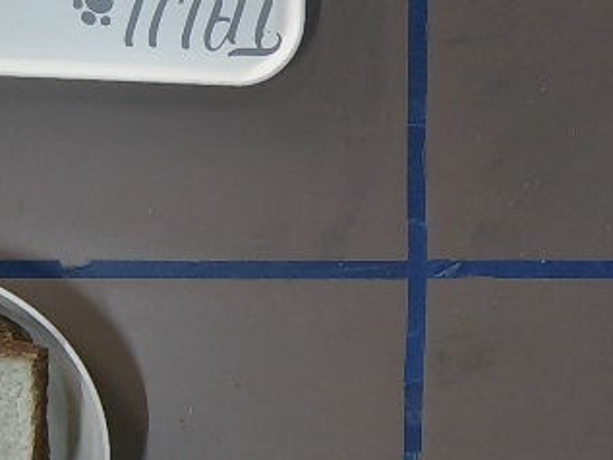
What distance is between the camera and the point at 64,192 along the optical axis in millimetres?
483

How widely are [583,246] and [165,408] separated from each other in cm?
24.4

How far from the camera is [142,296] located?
48.9cm

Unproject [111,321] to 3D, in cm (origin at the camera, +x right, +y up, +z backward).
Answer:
(-10.6, -5.0, -49.2)

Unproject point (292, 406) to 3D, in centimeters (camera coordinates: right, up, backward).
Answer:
(-0.7, -9.7, -49.2)

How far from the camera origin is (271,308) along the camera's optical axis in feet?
1.59

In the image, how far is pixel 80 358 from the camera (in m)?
0.50

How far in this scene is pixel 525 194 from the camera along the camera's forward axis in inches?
18.61

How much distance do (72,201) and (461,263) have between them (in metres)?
0.21

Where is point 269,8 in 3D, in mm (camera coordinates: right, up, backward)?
(-19, 115, -464)

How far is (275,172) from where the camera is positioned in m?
0.48

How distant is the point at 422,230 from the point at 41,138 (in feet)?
0.68

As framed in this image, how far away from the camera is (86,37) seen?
0.47 metres

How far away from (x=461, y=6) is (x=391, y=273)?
0.477 ft

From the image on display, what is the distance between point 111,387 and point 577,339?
256 millimetres

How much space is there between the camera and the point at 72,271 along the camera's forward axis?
49.0 cm

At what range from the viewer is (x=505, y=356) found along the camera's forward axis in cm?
48.4

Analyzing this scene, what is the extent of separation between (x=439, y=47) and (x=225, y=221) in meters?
0.15
